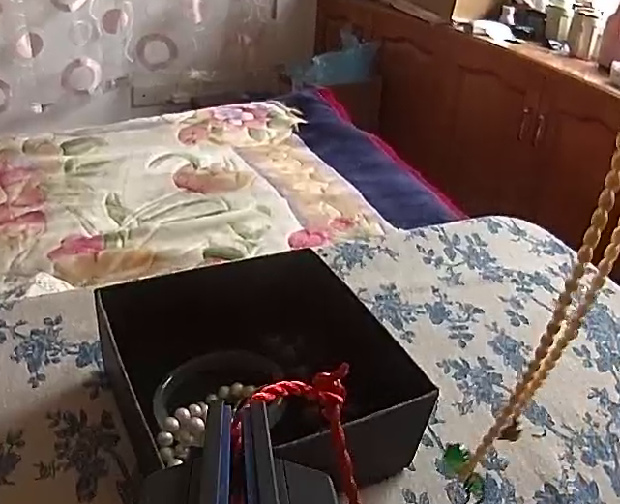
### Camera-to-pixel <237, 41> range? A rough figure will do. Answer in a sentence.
It's about 215 cm away.

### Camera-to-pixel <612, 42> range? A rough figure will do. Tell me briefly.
Looks like 146 cm.

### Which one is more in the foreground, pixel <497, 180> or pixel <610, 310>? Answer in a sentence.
Pixel <610, 310> is closest.

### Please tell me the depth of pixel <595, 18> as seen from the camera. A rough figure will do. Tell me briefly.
155 cm or so.

